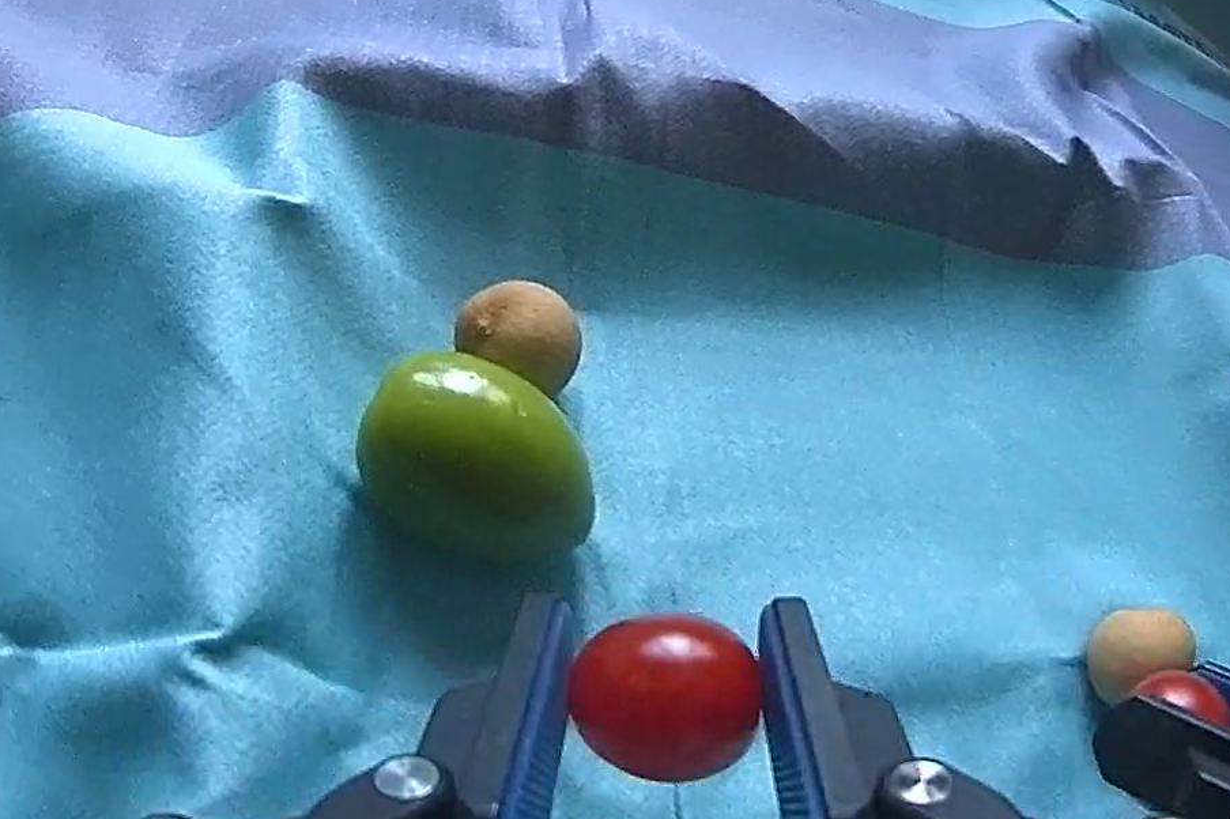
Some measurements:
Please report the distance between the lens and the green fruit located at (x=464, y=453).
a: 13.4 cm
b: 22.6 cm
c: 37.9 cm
a
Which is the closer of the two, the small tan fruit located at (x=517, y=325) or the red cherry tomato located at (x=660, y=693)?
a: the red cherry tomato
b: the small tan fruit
a
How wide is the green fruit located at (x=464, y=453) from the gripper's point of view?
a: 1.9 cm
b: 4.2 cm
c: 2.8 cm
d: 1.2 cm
b
